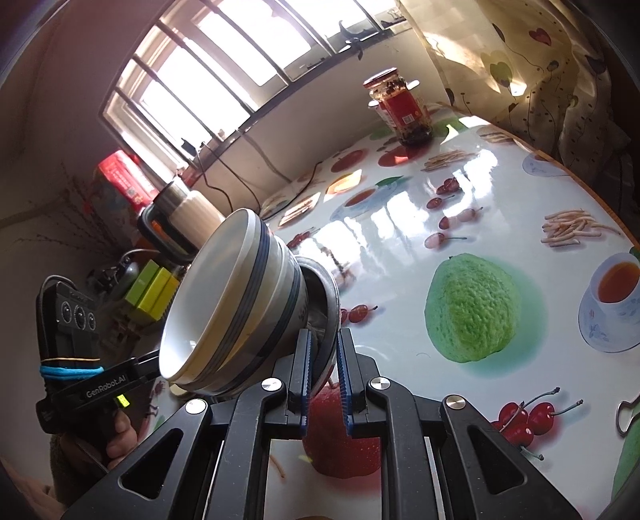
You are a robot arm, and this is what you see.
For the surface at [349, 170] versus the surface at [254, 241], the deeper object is the surface at [349, 170].
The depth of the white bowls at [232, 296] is 91 millimetres.
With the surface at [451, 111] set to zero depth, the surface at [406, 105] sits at -64 millimetres.
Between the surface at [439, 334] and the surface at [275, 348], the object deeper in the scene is the surface at [439, 334].
